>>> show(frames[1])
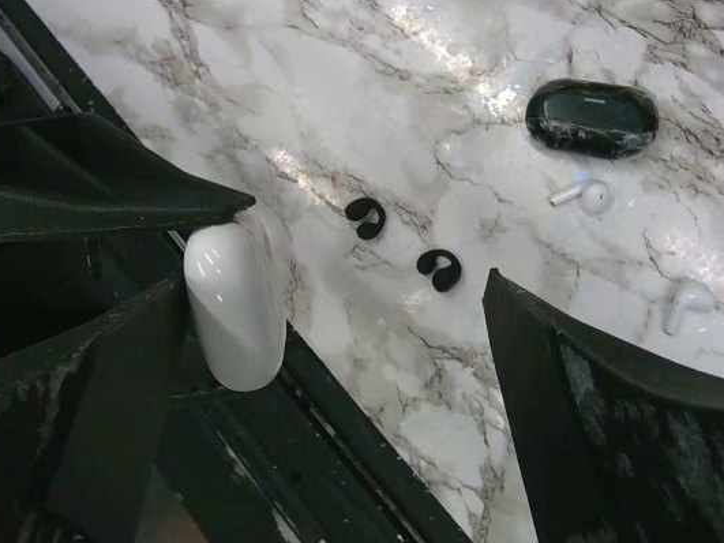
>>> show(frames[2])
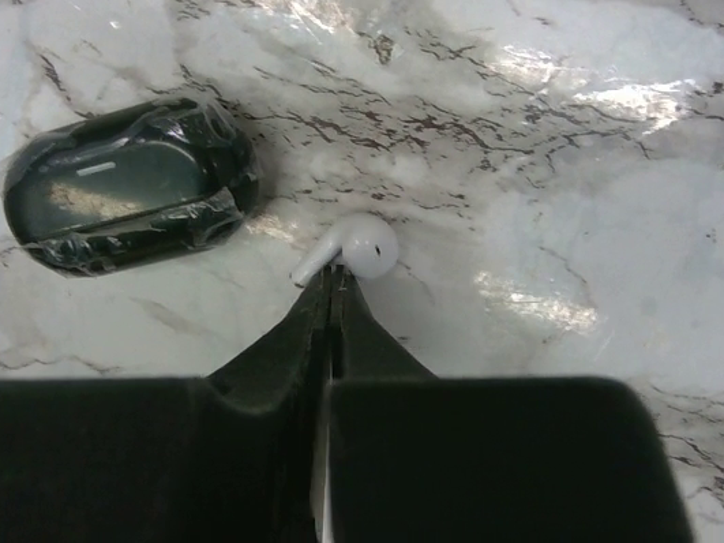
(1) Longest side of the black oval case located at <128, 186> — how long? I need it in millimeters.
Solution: 64 mm.
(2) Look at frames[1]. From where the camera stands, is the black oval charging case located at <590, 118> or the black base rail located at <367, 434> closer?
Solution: The black oval charging case.
